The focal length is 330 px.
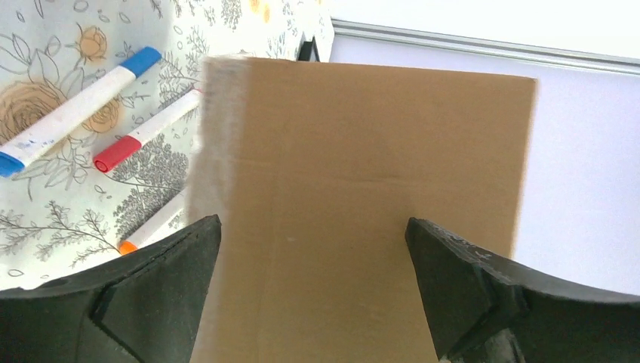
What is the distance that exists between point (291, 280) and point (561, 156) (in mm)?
876

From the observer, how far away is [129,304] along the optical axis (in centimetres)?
7.5

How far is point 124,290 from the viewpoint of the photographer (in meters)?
0.073

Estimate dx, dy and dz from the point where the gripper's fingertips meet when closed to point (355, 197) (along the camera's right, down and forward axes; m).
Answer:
(0.018, -0.013, 0.002)

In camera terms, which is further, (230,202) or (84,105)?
(84,105)

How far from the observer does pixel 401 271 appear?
14.9 cm

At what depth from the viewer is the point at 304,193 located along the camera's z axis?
15.4cm

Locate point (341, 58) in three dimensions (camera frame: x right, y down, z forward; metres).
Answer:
(0.054, -0.343, 0.880)

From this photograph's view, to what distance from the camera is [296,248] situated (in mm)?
154

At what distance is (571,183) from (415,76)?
2.766 ft

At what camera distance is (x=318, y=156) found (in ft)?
0.502

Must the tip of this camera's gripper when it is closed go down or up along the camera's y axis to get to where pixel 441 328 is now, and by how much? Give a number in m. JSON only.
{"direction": "down", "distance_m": 0.031}

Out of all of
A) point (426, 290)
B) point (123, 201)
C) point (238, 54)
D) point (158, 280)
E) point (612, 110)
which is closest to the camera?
point (158, 280)

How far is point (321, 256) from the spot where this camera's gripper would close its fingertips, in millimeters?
16

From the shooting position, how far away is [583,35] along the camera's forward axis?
0.756 metres

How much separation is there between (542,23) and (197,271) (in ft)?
3.058

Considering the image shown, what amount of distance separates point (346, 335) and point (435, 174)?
0.085 m

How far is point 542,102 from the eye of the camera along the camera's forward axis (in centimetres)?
79.9

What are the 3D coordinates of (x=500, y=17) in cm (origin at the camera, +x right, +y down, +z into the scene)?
(41.6, -38.9, 74.5)

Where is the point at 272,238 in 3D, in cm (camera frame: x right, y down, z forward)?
(-2.3, 2.5, 15.5)

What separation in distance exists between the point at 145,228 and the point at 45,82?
134 millimetres

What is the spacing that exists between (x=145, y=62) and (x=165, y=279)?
18.5 centimetres

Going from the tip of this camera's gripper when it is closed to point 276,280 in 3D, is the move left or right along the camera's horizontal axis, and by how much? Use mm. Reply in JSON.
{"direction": "left", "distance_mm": 19}

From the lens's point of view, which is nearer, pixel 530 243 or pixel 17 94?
pixel 17 94

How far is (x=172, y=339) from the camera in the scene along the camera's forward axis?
0.321ft

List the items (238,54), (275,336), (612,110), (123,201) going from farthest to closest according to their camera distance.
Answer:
(612,110)
(238,54)
(123,201)
(275,336)
